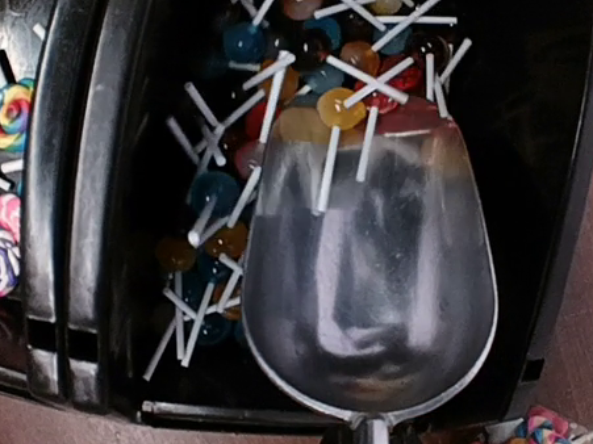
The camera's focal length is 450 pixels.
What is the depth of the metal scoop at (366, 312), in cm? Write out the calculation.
True size ≈ 6.3 cm
Edge pixels: (243, 323), (496, 301)
Size in pixels = √((496 - 243)² + (323 - 301)²) = 254 px
Distance = focal length · true size / size in pixels = 450 · 6.3 / 254 = 11.2 cm
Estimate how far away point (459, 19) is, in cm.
15.9
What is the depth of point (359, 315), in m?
0.11
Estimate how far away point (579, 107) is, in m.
0.10
